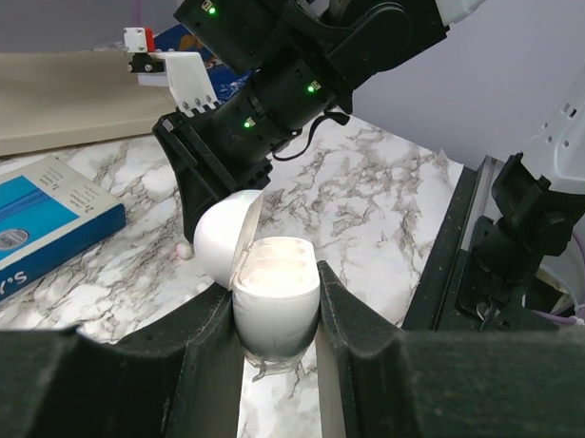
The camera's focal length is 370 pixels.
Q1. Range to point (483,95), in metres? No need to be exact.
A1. 0.64 m

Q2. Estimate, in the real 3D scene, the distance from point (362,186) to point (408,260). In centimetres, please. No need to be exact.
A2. 14 cm

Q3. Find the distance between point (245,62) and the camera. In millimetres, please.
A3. 257 mm

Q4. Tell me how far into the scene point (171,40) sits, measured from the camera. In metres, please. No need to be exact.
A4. 0.69 m

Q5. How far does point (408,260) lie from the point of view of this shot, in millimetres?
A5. 453 mm

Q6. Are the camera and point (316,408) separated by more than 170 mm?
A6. Yes

